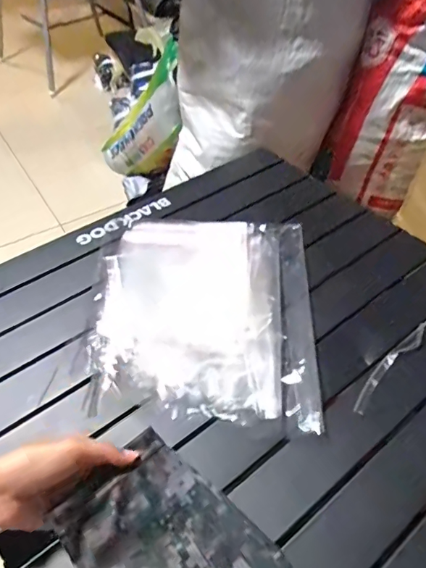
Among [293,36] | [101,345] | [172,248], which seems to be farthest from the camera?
[293,36]

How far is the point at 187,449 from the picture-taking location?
414 millimetres

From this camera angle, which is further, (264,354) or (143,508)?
(264,354)

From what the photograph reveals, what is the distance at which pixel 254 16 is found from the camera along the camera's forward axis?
71.6cm

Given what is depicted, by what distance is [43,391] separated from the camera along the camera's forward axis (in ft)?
1.495

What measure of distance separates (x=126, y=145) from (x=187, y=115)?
1.757ft

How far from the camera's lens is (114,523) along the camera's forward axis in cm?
35.6

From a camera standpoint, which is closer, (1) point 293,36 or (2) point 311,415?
(2) point 311,415

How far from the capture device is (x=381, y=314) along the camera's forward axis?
0.528 metres

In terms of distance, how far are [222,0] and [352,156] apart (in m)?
0.384

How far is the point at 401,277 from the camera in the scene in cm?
56.9

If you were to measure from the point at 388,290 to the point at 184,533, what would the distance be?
366mm

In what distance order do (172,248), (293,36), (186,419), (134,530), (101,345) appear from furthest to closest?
(293,36) → (172,248) → (101,345) → (186,419) → (134,530)

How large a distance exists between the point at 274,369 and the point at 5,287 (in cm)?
34.7

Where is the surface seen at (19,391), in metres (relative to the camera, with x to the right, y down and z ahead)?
(-0.198, 0.110, 0.457)

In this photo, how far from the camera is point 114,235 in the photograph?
0.627 metres

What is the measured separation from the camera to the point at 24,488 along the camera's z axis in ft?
1.100

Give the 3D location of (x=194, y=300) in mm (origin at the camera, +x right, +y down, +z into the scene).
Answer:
(-22, 19, 526)

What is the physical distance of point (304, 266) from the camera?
57.2cm

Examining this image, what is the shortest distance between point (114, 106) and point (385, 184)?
128.6 centimetres

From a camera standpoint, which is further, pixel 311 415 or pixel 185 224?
pixel 185 224

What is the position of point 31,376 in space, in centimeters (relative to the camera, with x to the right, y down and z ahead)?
(-19.2, 9.8, 47.3)

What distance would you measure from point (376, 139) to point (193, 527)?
0.734 metres
